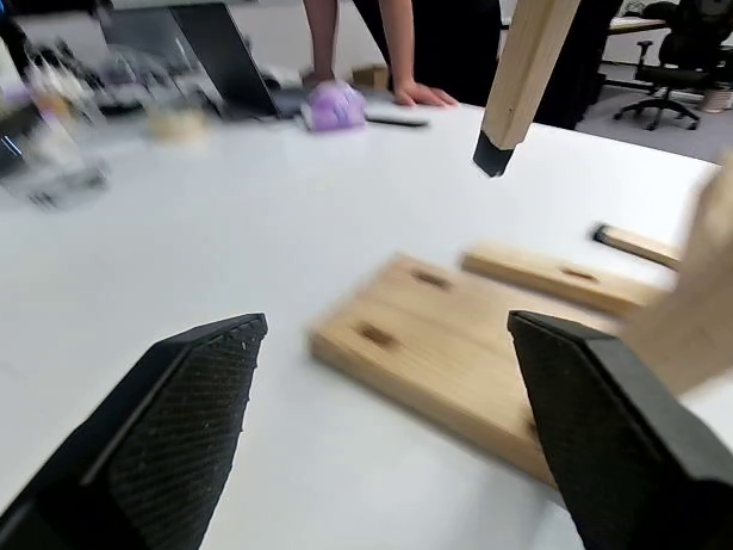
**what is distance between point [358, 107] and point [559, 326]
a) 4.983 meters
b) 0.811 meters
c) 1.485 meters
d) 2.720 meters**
b

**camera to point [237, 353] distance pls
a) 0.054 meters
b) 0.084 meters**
b

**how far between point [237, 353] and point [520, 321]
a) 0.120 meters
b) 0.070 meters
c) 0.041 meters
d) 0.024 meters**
b

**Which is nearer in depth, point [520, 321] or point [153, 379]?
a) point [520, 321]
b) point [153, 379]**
b

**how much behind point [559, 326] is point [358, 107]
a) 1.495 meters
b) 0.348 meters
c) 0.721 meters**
c

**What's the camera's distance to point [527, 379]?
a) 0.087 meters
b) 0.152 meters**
a

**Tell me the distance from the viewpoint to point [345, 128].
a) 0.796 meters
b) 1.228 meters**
a

